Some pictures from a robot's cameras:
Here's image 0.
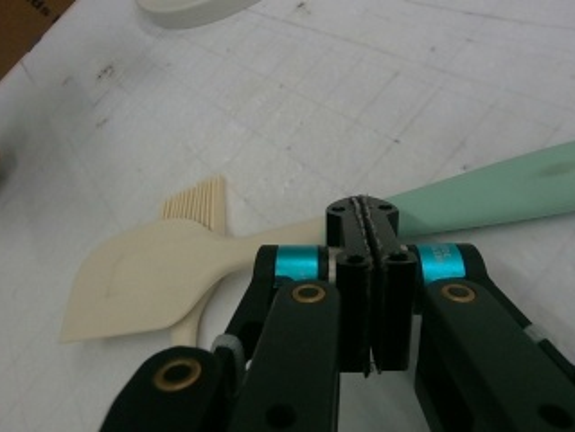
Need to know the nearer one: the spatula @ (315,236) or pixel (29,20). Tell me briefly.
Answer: Looks like the spatula @ (315,236).
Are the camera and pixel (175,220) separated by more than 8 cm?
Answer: Yes.
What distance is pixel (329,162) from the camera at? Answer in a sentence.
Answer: That's 13.7 cm.
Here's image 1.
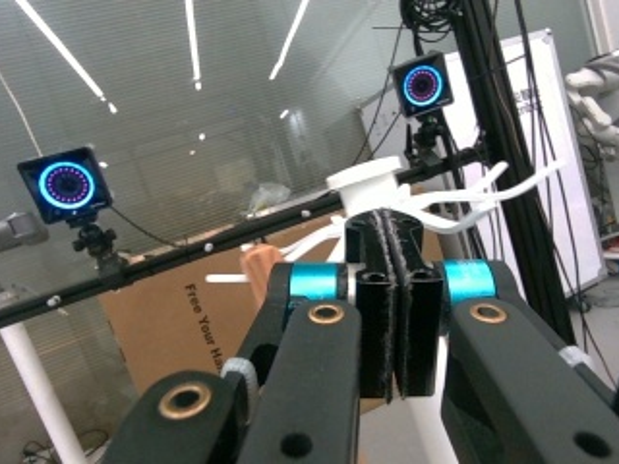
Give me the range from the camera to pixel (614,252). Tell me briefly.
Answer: Estimated at 221.3 cm.
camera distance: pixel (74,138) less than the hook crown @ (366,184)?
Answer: No.
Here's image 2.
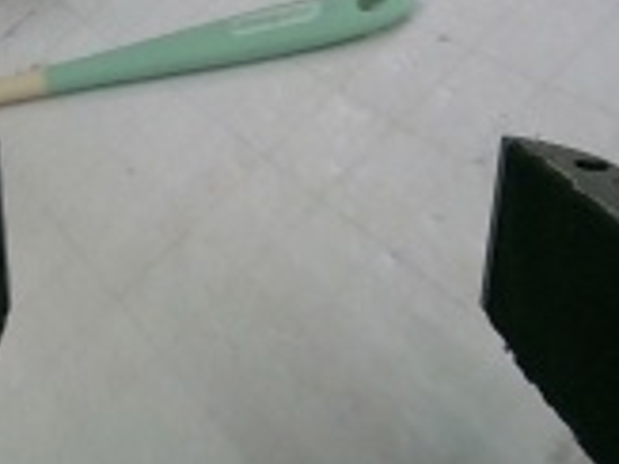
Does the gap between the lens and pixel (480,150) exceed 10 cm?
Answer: Yes.
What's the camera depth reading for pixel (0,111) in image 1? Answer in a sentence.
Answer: I'd estimate 227.2 cm.
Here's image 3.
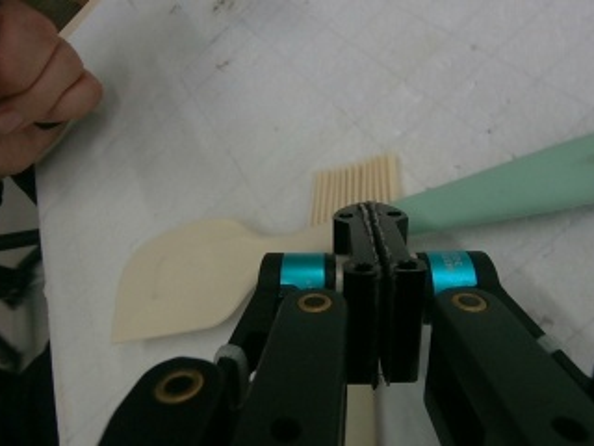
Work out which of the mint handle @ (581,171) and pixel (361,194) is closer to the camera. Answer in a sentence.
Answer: The closer one is the mint handle @ (581,171).
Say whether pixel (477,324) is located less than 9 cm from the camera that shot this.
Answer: Yes.
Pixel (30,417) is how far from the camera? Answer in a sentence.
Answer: It's roughly 29.8 cm from the lens.
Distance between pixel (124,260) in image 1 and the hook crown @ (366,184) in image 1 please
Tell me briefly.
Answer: Around 100.3 cm.
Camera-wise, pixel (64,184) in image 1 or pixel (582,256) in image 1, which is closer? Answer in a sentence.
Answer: Pixel (64,184) in image 1 sits closer.
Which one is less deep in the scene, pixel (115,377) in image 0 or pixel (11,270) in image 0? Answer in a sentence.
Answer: Pixel (115,377) in image 0 sits closer.
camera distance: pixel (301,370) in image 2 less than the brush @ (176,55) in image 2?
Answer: Yes.
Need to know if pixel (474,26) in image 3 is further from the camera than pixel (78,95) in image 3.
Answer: No.
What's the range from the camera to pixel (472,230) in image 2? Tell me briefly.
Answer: Roughly 16.6 cm from the viewpoint.
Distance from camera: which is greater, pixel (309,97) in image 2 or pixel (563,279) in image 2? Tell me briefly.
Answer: Probably pixel (309,97) in image 2.
